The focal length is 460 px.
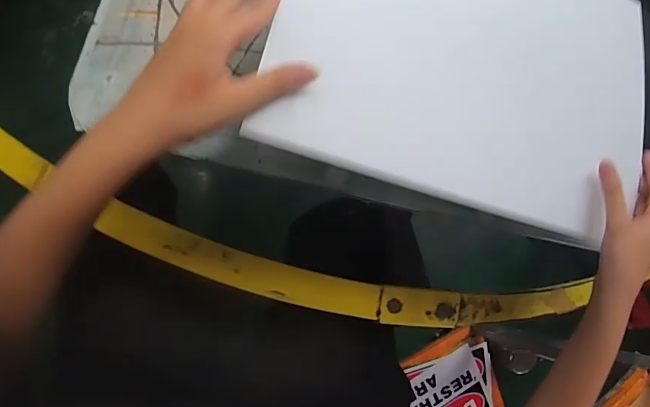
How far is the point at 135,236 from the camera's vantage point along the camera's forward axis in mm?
456

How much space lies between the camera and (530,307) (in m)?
0.547

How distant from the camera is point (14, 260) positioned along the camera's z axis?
0.231 meters

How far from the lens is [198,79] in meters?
0.243

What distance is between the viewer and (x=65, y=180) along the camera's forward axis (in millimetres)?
239

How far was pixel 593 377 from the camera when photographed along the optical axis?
315 millimetres

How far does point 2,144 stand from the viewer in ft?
1.385

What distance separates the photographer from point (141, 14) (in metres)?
0.337

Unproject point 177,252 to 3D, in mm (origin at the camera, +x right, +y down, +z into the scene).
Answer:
(-154, 54, 464)

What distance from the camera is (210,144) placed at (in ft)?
1.115
